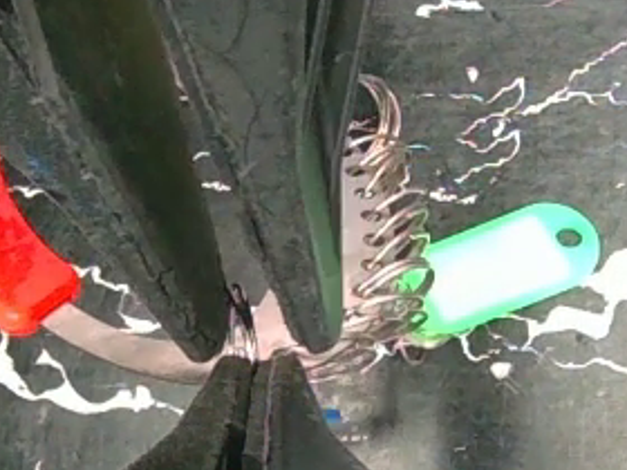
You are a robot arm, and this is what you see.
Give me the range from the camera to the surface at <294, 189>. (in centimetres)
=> 12.4 cm
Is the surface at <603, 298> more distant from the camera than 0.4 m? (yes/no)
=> no
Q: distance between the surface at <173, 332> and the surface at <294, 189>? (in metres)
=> 0.033 m
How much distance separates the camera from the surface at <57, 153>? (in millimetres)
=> 118 mm
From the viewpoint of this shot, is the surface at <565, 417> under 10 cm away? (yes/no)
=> no
